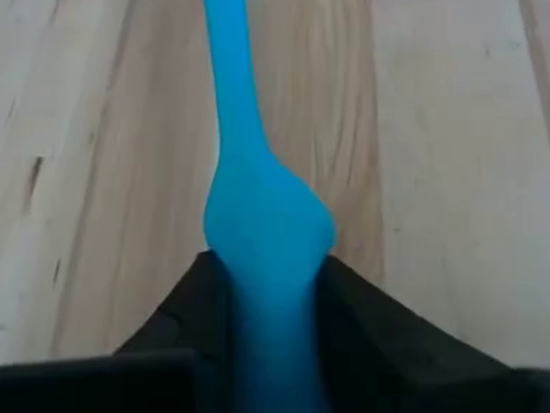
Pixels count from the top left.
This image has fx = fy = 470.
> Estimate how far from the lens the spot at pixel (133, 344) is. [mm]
66
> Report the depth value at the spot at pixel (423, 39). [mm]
137
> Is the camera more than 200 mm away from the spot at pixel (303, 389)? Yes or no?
no
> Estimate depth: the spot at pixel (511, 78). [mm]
132
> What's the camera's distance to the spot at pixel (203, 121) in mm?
119
